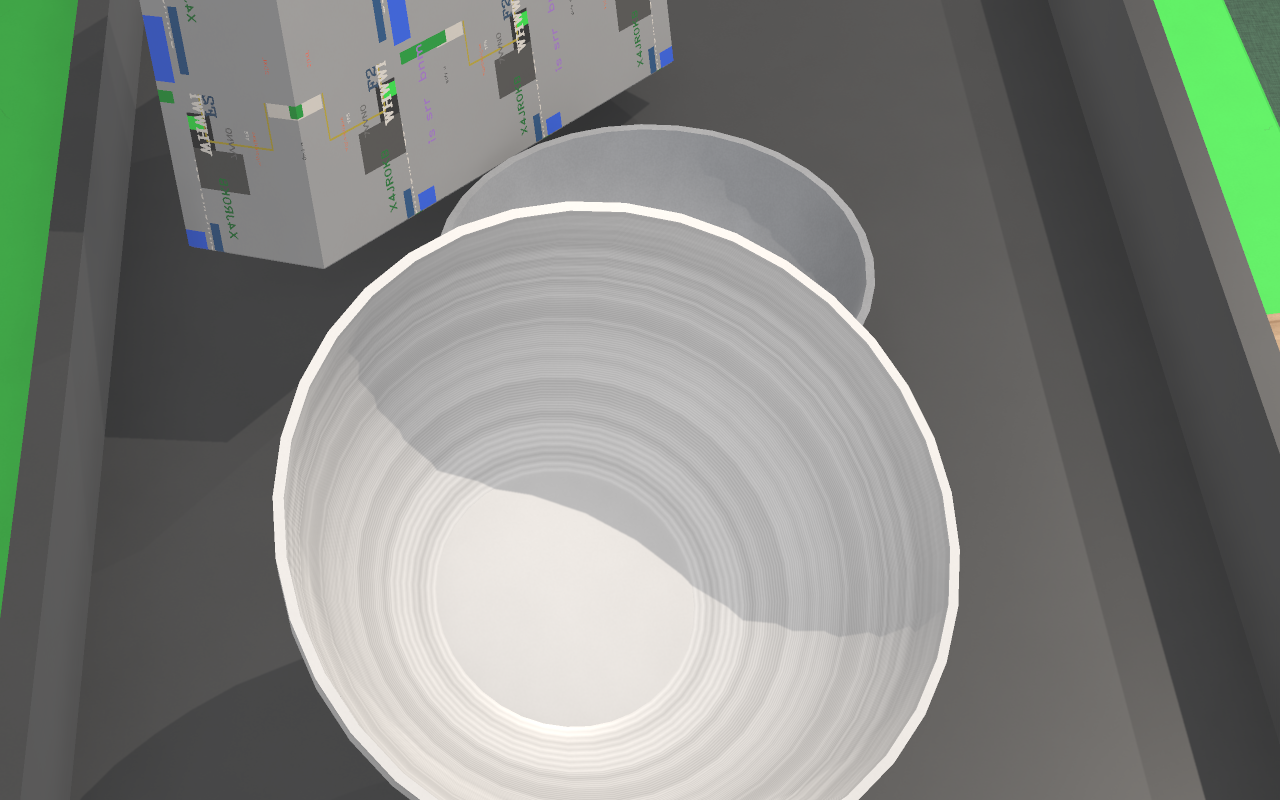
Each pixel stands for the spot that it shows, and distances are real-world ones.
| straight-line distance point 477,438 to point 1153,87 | 30.0 centimetres |
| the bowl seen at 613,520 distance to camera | 80.1 centimetres |
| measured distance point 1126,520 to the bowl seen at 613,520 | 19.1 centimetres |
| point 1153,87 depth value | 93.2 centimetres |
